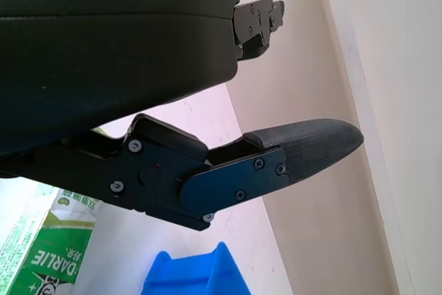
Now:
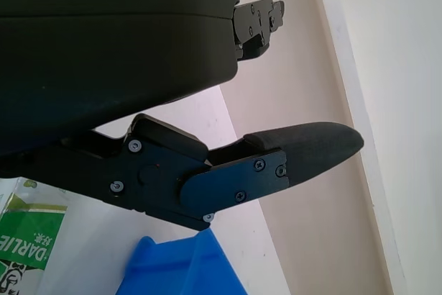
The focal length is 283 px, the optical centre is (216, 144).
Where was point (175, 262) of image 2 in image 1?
[193, 278]
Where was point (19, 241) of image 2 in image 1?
[54, 256]
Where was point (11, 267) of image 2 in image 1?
[46, 281]
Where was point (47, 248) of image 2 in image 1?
[76, 263]
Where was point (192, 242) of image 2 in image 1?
[209, 259]
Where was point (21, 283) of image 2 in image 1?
out of view
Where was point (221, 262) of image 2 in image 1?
[235, 278]
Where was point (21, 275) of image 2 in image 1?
[54, 289]
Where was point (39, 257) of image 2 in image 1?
[70, 272]
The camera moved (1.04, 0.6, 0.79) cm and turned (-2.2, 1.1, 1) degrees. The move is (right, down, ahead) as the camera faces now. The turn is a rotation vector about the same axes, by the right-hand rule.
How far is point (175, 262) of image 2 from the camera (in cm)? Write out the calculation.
Match in image 1: (193, 278)
Lens distortion: small
With the camera's turn undone = (193, 278) rotated by (2.2, -1.1, -1) degrees = (190, 266)
Disparity in x = 190 - 175 = 15 px
Pixels from centre = 190 - 216 = -26 px
Depth = (focal length * move right - pixels from centre * move ahead) / disparity = (283 * 1.04 - (-26) * 0.79) / 15 = (294.32 - (-20.54)) / 15 = 314.86 / 15 = 21.0 cm
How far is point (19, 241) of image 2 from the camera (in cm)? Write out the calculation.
Match in image 1: (54, 256)
Lens distortion: small
With the camera's turn undone = (54, 256) rotated by (2.2, -1.1, -1) degrees = (51, 248)
Disparity in x = 51 - 19 = 32 px
Pixels from centre = 51 - 216 = -165 px
Depth = (focal length * move right - pixels from centre * move ahead) / disparity = (283 * 1.04 - (-165) * 0.79) / 32 = (294.32 - (-130.35)) / 32 = 424.67 / 32 = 13.3 cm
